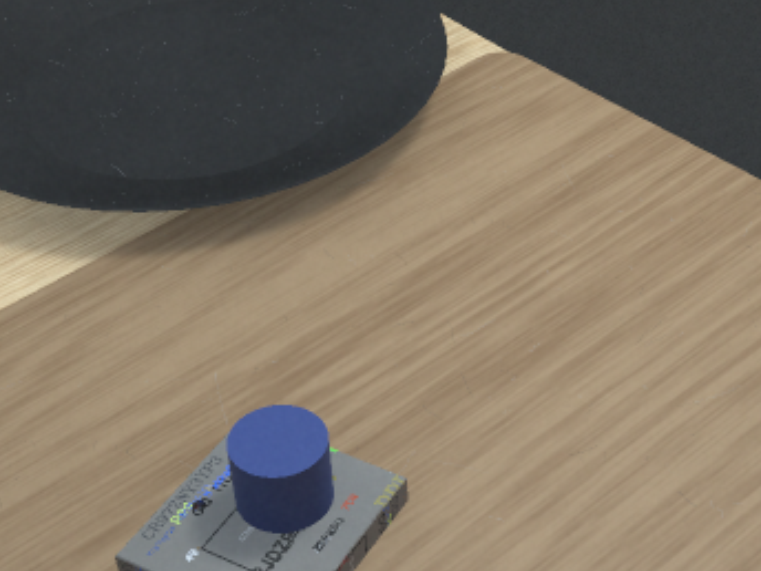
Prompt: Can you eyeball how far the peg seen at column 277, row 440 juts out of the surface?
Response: 25 millimeters

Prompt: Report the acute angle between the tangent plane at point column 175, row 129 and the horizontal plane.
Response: 0°

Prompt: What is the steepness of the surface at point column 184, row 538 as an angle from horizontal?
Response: 0°

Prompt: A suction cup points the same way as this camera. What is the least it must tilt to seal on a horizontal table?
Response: 51°

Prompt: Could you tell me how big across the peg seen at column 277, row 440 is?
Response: 31 millimeters

